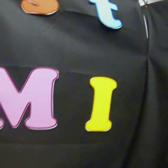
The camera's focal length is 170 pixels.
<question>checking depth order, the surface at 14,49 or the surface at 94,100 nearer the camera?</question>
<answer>The closer one is the surface at 14,49.</answer>
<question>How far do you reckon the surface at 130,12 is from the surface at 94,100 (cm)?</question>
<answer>Approximately 77.2 cm.</answer>
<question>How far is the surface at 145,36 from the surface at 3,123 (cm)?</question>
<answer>That's roughly 107.5 cm.</answer>
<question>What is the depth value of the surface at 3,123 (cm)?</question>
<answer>67.0 cm from the camera.</answer>
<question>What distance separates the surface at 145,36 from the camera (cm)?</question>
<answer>109.8 cm.</answer>
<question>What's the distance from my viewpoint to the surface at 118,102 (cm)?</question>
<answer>Depth: 93.3 cm.</answer>
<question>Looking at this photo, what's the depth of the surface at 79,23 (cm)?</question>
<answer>88.4 cm, roughly.</answer>
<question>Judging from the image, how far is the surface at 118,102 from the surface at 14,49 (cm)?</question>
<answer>Approximately 60.6 cm.</answer>
